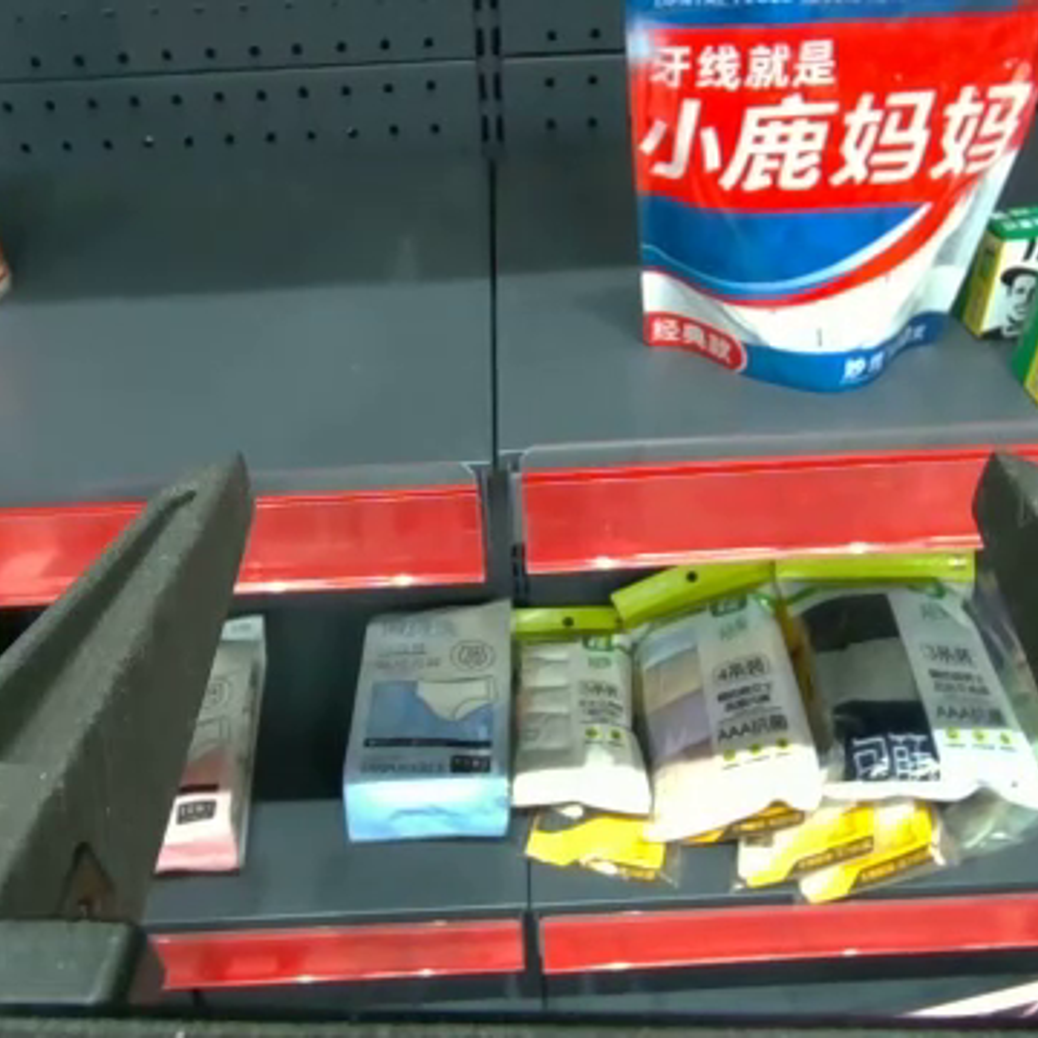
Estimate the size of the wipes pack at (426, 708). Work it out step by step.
Physical span ≈ 17.9 cm
Endpoints: (426, 612), (426, 837)
Apparent span = 837 - 612 = 225 px
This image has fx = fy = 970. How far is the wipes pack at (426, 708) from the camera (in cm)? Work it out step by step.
Depth = focal length · physical span / apparent span = 970 · 17.9 / 225 = 77.2 cm
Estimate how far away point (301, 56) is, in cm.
54.6
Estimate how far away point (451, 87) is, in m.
0.561
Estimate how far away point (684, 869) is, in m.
0.680
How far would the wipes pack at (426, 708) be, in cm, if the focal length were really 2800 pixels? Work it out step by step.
Depth = focal length · physical span / apparent span = 2800 · 17.9 / 225 = 222.8 cm
